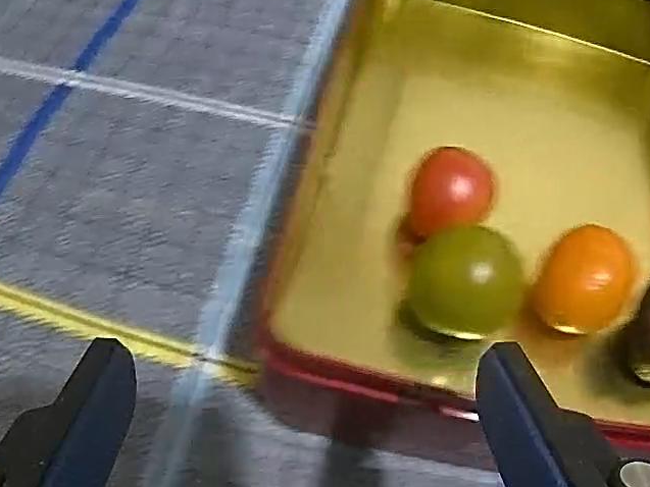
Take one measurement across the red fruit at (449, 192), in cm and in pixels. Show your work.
Physical span ≈ 3.0 cm
Opposite edges: (409, 192), (494, 192)
Apparent span = 494 - 409 = 85 px
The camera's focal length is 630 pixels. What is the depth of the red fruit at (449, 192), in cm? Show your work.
Depth = focal length * physical span / apparent span = 630 * 3.0 / 85 = 22.2 cm
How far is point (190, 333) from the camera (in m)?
0.20
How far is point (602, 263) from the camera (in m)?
0.19
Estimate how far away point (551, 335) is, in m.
0.20
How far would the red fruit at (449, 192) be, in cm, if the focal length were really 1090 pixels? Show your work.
Depth = focal length * physical span / apparent span = 1090 * 3.0 / 85 = 38.5 cm
